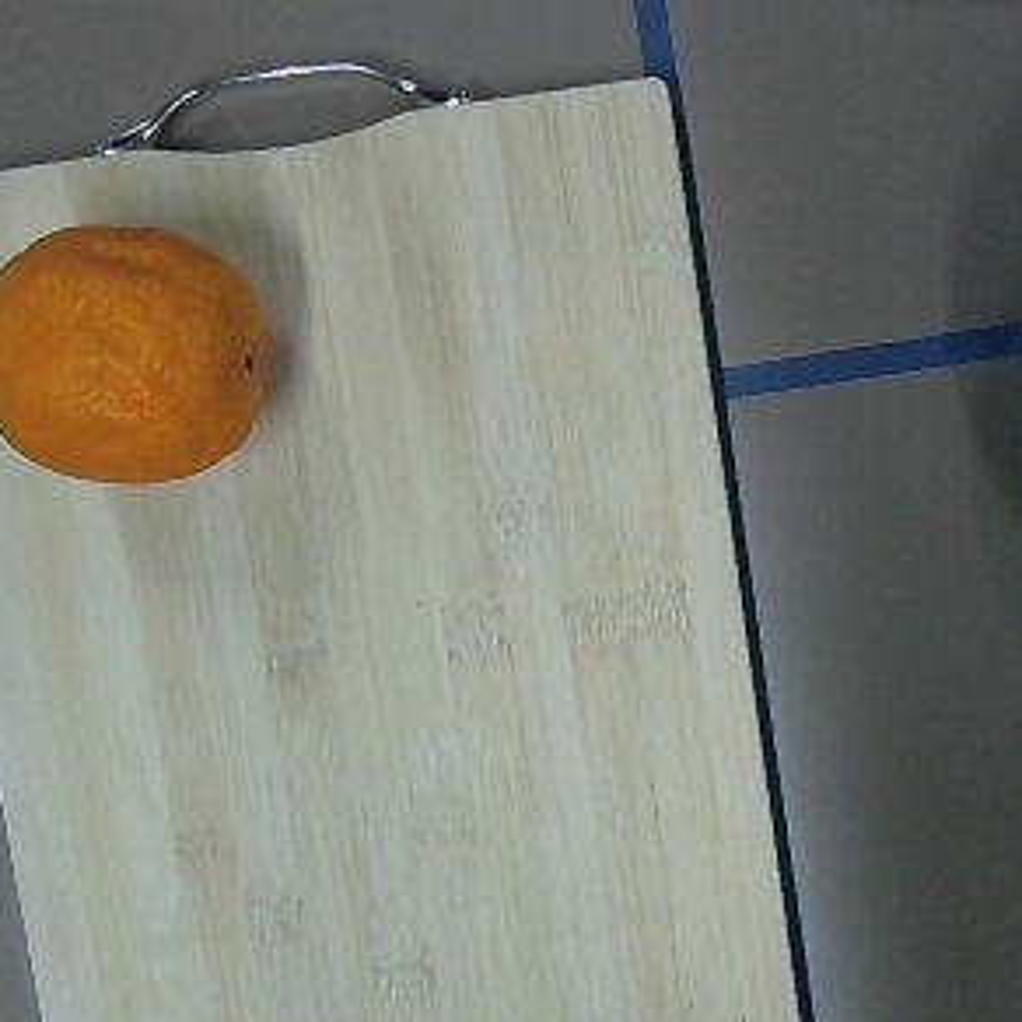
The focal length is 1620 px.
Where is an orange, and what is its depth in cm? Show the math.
Position in the image: (124, 355)
Edges: (119, 480), (132, 228)
Span in the image = √((132 − 119)² + (480 − 228)²) = 252 px
Actual span ≈ 7.1 cm
Distance from the camera = focal length × actual span ÷ span in the image = 1620 × 7.1 ÷ 252 = 45.6 cm
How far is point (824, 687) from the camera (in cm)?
52.0
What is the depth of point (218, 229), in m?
0.50
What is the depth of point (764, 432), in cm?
51.2
